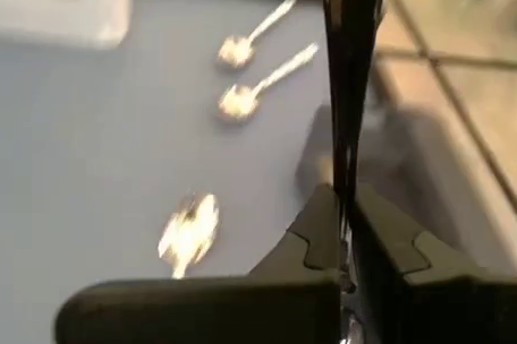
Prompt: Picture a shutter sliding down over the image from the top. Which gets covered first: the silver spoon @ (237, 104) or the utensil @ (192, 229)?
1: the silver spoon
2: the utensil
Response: 1

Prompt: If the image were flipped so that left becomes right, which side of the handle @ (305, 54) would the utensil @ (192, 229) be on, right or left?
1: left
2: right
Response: 2

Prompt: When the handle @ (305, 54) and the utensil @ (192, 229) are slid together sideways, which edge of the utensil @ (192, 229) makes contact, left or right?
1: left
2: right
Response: 2

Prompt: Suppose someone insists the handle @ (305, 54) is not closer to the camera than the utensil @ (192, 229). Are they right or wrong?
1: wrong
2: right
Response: 2

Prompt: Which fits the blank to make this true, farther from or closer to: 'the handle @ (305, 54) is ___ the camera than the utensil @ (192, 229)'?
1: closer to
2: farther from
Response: 2

